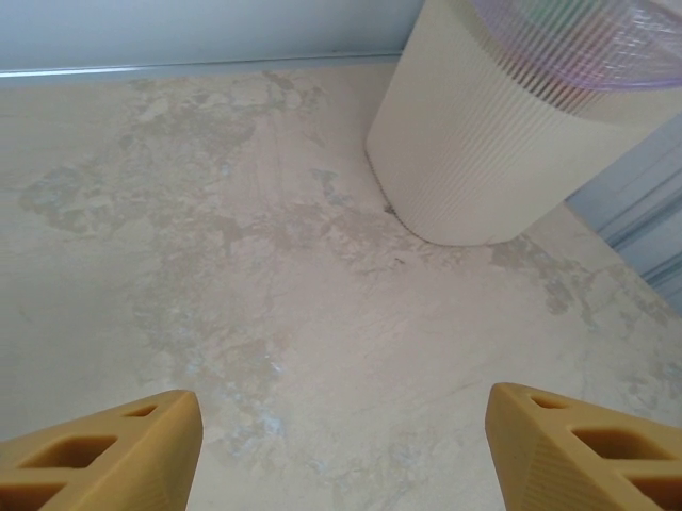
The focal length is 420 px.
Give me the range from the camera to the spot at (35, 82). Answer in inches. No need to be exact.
16 in
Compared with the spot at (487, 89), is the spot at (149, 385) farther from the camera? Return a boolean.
False
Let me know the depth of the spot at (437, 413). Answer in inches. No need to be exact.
14 in
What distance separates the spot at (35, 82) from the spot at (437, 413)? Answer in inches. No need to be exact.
20 in
